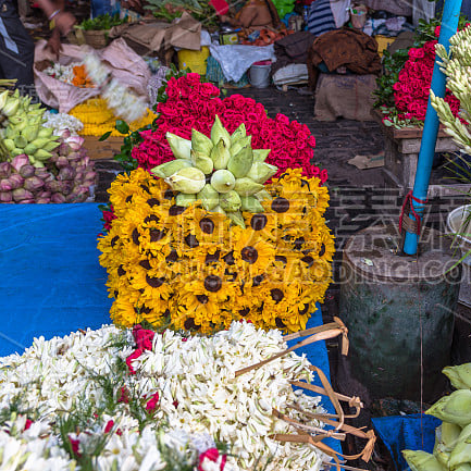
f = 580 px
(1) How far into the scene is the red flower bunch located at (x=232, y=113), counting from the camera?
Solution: 1.25 metres.
